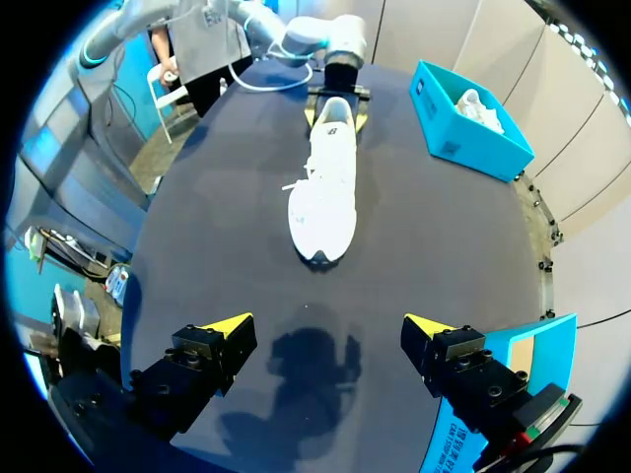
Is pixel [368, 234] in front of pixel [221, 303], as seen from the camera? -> nope
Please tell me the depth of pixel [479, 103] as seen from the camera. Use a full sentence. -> The depth of pixel [479, 103] is 41 centimetres.
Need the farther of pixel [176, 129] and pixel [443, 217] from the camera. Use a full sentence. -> As for pixel [176, 129] and pixel [443, 217], the farther away is pixel [176, 129].
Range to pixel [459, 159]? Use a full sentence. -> The scene depth at pixel [459, 159] is 41 centimetres.
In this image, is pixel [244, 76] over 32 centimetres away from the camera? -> yep
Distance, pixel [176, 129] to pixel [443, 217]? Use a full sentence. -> Measured point to point, pixel [176, 129] and pixel [443, 217] are 245 centimetres apart.
